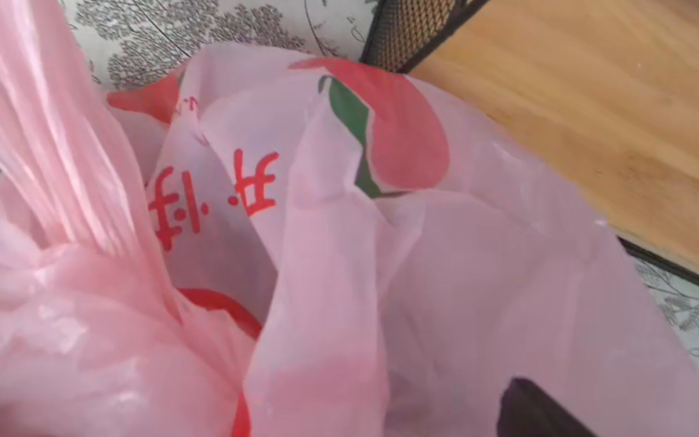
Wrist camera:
Which one is less deep in the scene, the spot at (54, 166) or the spot at (653, 88)? the spot at (54, 166)
Which one is less deep in the scene, the spot at (106, 195) or the spot at (215, 39)? the spot at (106, 195)
Which one is less deep in the scene, the spot at (117, 250) or the spot at (675, 175)? the spot at (117, 250)
How far away does the spot at (668, 217) sit from the point where this was shot? 11.8 in
Let me check the distance from the spot at (668, 217) to the spot at (215, 39). 9.3 in
Estimate, in the real 3D scene, the distance from the spot at (675, 175) to the spot at (653, 88). 1.7 in
